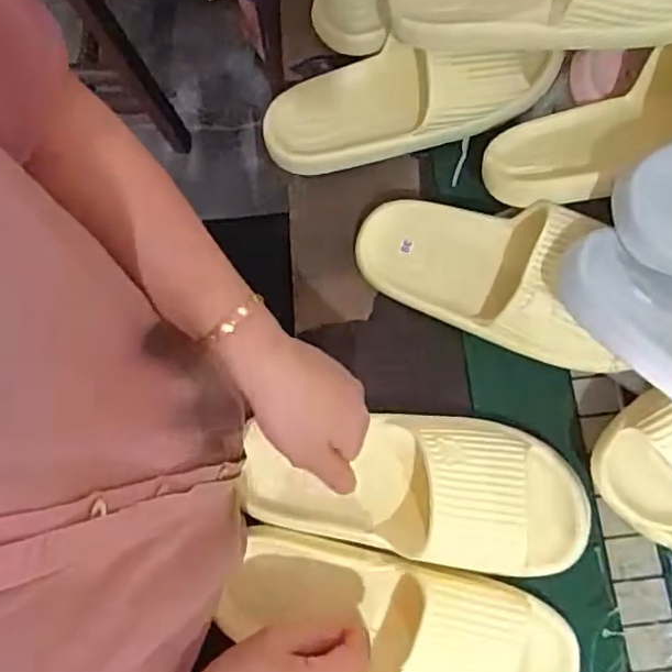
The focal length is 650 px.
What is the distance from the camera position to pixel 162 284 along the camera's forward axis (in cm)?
38.4

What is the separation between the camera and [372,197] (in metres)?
0.57

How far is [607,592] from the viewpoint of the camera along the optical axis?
1.629ft

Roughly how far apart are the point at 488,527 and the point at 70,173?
1.187 feet

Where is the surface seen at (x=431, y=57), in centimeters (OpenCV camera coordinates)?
(7.6, -22.1, 50.5)

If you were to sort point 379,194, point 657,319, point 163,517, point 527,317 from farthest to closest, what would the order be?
point 379,194
point 527,317
point 657,319
point 163,517

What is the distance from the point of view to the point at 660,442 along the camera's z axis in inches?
17.61

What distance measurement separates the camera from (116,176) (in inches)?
13.70

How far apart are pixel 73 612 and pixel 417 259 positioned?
367 millimetres

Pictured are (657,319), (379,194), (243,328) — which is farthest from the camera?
(379,194)

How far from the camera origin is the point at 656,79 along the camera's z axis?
50.7cm

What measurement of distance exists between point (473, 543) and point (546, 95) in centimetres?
37.5

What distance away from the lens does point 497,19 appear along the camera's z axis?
46.4cm

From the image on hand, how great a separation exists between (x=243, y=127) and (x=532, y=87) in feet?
2.32

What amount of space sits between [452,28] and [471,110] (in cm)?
7.6

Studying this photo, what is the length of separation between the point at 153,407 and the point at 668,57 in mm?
471

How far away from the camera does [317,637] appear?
0.43 metres

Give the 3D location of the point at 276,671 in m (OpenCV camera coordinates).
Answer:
(-0.036, 0.201, 0.402)

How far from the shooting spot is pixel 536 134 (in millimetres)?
517

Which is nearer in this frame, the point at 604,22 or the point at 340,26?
the point at 604,22

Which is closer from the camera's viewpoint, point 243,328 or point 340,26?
point 243,328

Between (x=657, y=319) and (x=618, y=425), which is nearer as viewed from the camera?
(x=657, y=319)

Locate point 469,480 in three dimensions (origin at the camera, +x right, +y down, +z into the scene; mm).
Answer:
(94, 101, 468)
